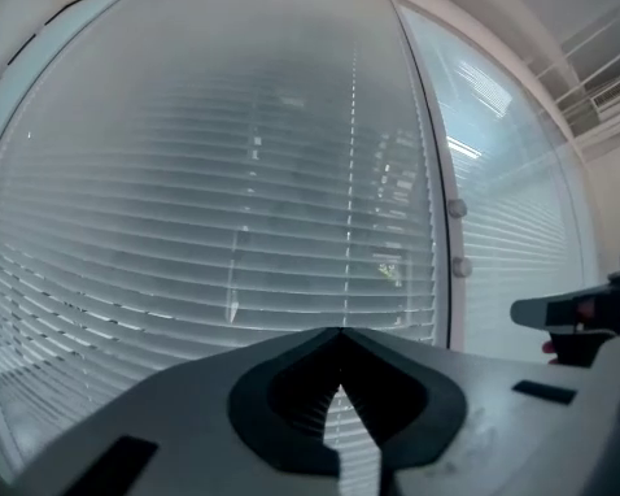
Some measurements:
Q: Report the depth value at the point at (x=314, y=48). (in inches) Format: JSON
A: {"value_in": 11.8}
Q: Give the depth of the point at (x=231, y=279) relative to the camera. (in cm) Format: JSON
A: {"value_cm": 23.5}
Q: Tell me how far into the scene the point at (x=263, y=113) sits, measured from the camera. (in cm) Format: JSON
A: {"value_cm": 26.5}
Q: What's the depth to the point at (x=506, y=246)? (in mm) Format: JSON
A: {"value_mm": 325}
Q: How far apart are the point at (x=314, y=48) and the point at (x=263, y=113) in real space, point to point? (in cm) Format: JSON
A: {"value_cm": 23.1}
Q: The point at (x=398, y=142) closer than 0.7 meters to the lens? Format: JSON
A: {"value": true}
